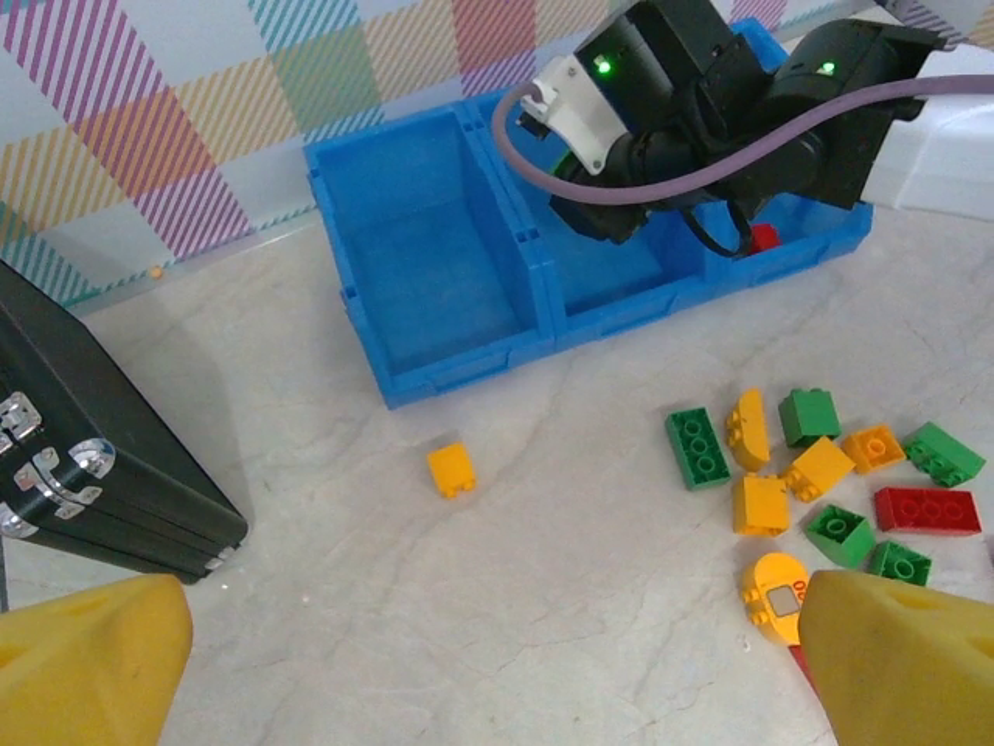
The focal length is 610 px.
Prompt: Estimate the true distance between the orange lego at (451, 465) and the red lego at (906, 508).
1) 20.6 cm
2) 35.9 cm
Response: 2

Prompt: i need the depth for the black latched case
1) 69.6 cm
2) 148.3 cm
3) 32.7 cm
4) 15.3 cm
Response: 3

Prompt: open gripper how much for the red lego at (906, 508)?
1) 2.3 cm
2) 3.6 cm
Response: 2

Prompt: For a 8.2 cm opening, is the orange lego at (451, 465) narrow enough?
1) Yes
2) No
Response: 1

